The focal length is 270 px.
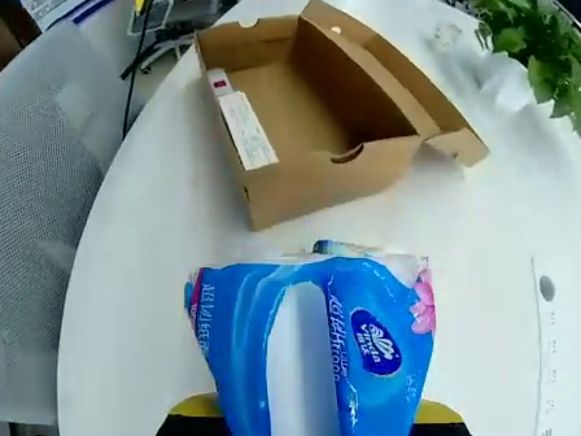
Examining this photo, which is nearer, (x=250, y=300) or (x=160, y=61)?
(x=250, y=300)

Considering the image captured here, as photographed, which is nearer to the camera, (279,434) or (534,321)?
(279,434)

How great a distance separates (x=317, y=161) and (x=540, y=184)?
0.46m

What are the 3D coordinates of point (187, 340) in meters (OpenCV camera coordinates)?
(-0.091, 0.100, 0.205)

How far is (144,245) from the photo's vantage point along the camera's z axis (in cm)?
24.5

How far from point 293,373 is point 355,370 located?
1.7 centimetres

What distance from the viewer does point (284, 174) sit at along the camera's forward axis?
0.633 ft

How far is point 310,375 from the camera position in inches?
2.62

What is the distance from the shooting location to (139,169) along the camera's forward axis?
289mm

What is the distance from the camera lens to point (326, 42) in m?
0.30

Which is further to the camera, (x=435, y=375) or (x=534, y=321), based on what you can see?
(x=534, y=321)

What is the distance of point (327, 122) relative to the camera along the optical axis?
13.05 inches

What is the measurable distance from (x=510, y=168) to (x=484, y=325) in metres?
0.29

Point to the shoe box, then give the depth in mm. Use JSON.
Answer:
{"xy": [322, 99], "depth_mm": 355}

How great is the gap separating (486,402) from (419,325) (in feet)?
0.81

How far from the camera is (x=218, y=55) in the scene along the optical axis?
13.59 inches

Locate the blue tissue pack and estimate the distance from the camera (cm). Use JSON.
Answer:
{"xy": [310, 389], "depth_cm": 6.4}

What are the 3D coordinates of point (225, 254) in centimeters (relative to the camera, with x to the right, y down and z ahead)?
(-6.0, 3.2, 24.5)

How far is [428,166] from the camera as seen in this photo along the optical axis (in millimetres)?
318
